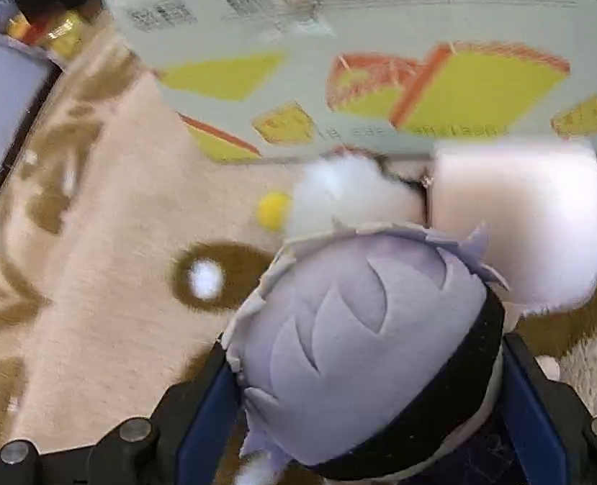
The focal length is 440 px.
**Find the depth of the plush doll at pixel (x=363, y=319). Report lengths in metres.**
Its depth is about 0.088 metres.

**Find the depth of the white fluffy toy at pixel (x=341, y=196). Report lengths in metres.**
Its depth is about 0.153 metres.

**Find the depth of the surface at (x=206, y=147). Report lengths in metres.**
Its depth is about 0.220 metres.

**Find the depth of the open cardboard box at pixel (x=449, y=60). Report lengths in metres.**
Its depth is about 0.141 metres.

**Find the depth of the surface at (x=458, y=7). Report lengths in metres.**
Its depth is about 0.119 metres.

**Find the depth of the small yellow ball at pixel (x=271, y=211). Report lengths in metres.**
Its depth is about 0.183 metres.

